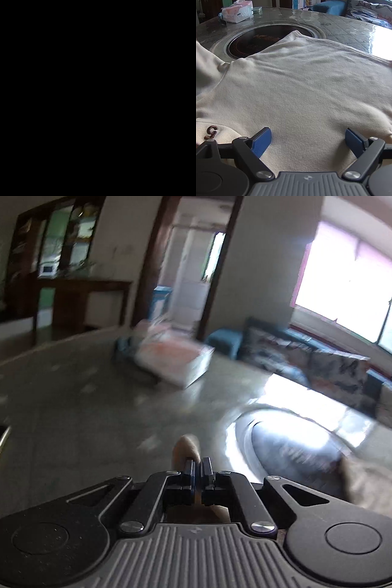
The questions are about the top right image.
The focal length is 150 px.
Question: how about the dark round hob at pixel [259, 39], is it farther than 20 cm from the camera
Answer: Yes

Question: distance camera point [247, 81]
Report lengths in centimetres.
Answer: 23.5 cm

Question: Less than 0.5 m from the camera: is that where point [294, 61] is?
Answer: Yes

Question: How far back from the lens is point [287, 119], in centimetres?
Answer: 17.8 cm

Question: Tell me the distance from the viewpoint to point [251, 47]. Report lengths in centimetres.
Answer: 34.9 cm

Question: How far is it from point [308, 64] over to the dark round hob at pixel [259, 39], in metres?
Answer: 0.196 m

